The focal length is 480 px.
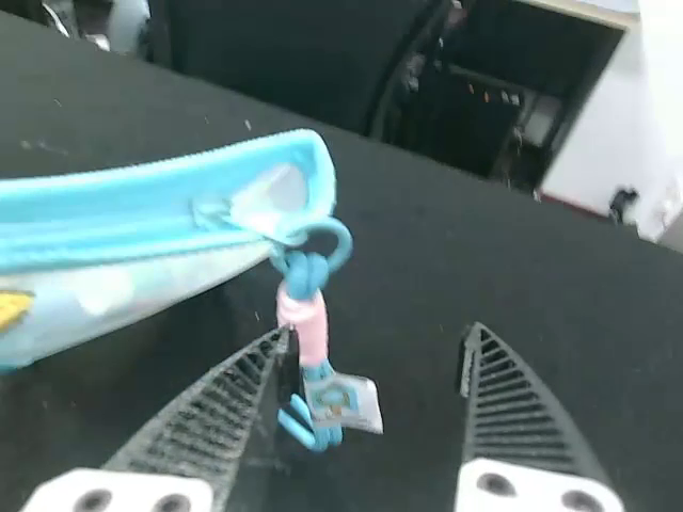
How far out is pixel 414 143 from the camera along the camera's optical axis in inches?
48.05

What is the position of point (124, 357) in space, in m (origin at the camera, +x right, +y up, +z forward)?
(-0.116, -0.059, 0.267)

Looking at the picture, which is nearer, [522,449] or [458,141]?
[522,449]

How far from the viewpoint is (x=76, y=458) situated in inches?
8.95

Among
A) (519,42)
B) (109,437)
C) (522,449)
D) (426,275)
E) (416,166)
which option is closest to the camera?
(522,449)

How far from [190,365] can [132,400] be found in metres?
0.033

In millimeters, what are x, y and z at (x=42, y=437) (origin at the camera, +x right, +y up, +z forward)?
(-140, -90, 231)

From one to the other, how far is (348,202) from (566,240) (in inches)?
7.04

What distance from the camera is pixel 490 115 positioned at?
1.139m

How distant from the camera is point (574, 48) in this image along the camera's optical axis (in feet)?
3.577

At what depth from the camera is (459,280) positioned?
345mm

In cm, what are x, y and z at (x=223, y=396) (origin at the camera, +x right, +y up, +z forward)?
(-2.5, -3.2, 10.6)

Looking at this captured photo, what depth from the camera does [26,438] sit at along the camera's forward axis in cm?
23.0

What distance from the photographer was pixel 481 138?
3.832 feet

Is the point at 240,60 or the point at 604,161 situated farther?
the point at 604,161

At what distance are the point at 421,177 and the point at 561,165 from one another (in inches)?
38.55

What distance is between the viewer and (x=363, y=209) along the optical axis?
0.386 meters

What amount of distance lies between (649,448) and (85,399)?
12.08 inches

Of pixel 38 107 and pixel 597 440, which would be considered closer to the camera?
pixel 597 440

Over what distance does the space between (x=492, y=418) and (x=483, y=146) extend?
1.170 metres

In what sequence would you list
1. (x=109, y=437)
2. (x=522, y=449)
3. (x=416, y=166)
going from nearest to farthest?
1. (x=522, y=449)
2. (x=109, y=437)
3. (x=416, y=166)

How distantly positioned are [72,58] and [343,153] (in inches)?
11.98

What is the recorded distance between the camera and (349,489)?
234mm
